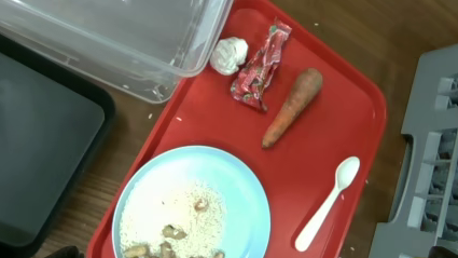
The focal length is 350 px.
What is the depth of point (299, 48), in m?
0.505
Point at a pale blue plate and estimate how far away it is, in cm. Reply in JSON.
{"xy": [193, 162], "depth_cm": 41.4}
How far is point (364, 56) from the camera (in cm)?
55.9
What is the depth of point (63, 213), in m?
0.363
